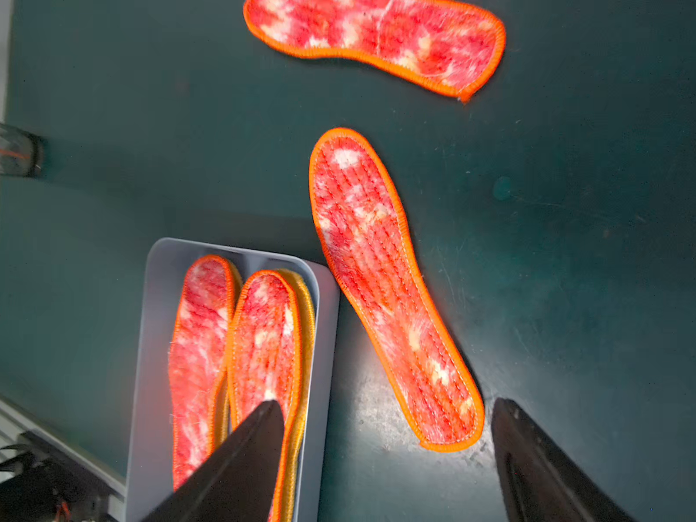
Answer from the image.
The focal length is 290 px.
* **lens-to-surface at column 289, row 63 distance:** 276mm.
* **the surface at column 564, row 460 or the surface at column 373, row 118 in front:** The surface at column 564, row 460.
* **depth reading for the surface at column 538, row 487:** 59mm.
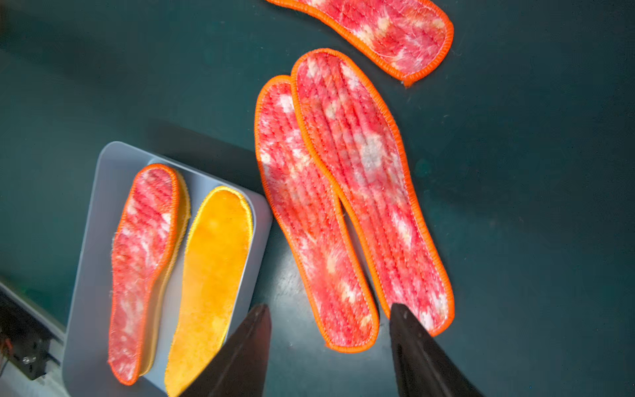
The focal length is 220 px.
* **lens-to-surface at column 444, row 169 distance:** 182mm.
* **the surface at column 293, row 291 or the surface at column 420, row 146 in front:** The surface at column 420, row 146.
* **depth reading for the surface at column 270, row 138:** 213mm.
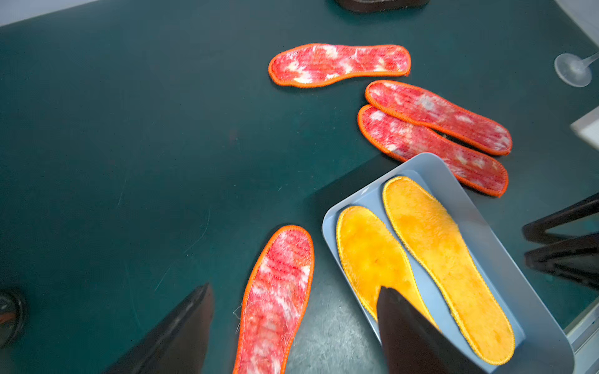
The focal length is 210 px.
* **lens-to-surface at column 51, row 23 distance:** 319mm.
* **the surface at column 540, row 213 or the surface at column 421, row 254 in front:** The surface at column 421, row 254.
* **depth reading for the surface at column 99, row 37:** 320mm.
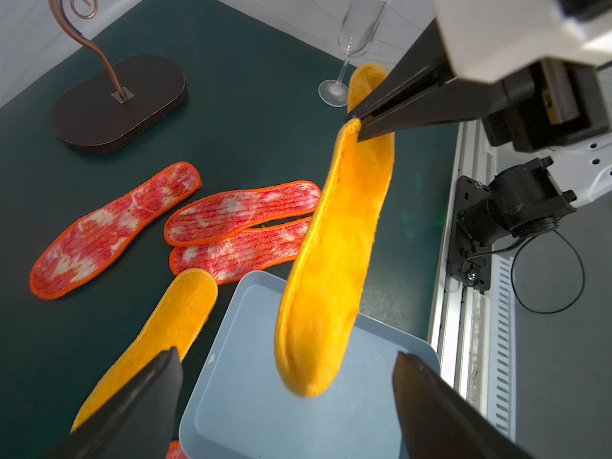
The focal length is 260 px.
* **lens-to-surface at column 502, row 213 distance:** 389mm.
* **the surface at column 148, row 51 or the surface at column 107, row 296 in front:** The surface at column 107, row 296.
* **depth reading for the surface at column 35, row 39:** 374mm.
